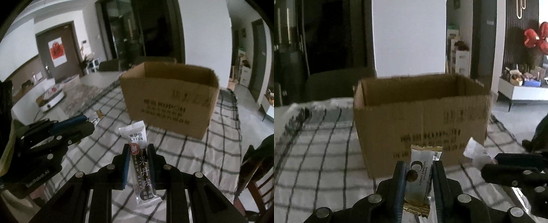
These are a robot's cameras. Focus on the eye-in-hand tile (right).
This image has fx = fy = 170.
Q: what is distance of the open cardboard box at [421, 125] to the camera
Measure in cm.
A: 26.4 centimetres
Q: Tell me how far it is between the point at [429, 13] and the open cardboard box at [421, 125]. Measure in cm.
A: 126.0 centimetres
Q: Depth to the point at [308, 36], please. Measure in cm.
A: 130.9 centimetres
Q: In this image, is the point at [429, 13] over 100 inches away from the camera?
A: No
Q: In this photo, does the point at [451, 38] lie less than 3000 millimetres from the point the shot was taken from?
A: No
